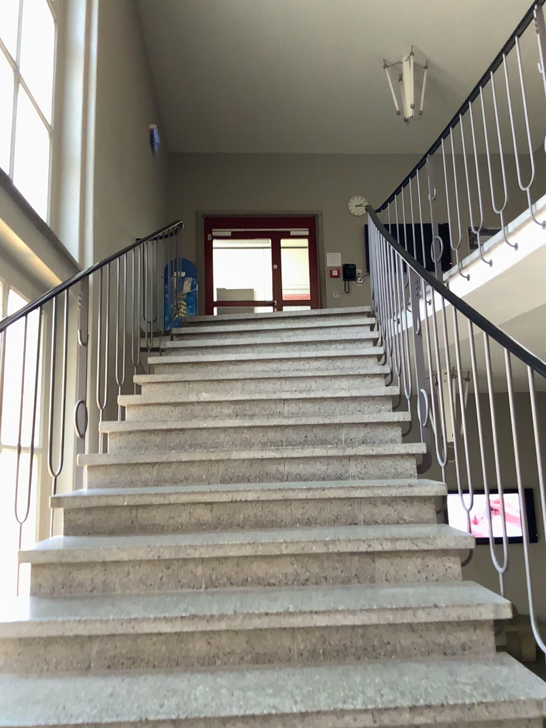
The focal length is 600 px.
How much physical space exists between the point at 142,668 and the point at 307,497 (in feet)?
3.11

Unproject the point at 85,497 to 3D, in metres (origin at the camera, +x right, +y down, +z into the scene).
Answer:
(-0.80, 0.61, 2.61)

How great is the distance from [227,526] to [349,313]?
2867 mm

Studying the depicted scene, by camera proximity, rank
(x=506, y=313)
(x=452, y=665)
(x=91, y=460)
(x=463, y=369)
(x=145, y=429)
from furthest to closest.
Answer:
(x=506, y=313), (x=145, y=429), (x=91, y=460), (x=463, y=369), (x=452, y=665)

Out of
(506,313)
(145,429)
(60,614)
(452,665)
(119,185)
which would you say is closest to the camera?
(452,665)

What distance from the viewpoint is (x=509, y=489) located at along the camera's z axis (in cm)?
188

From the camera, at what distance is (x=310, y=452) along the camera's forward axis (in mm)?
2857

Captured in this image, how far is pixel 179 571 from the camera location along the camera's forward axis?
210 cm

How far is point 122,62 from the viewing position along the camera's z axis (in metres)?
4.86

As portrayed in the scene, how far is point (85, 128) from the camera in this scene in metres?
4.21

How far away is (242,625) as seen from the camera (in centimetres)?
178

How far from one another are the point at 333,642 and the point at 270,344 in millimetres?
2733

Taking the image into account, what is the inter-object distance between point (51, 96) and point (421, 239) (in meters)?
2.72

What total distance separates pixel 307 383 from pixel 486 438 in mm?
1758

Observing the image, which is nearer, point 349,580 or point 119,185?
point 349,580

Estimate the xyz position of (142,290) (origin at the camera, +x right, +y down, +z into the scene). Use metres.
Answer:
(-1.00, -0.51, 4.66)

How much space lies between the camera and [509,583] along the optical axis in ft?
6.17

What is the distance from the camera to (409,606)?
1.84m

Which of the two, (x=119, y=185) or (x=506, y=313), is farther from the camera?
(x=119, y=185)

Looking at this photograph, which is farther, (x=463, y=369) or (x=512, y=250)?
(x=512, y=250)

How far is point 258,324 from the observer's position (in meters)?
4.82

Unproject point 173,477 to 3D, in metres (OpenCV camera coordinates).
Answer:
(-0.45, 0.56, 2.78)

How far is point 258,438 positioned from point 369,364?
126cm
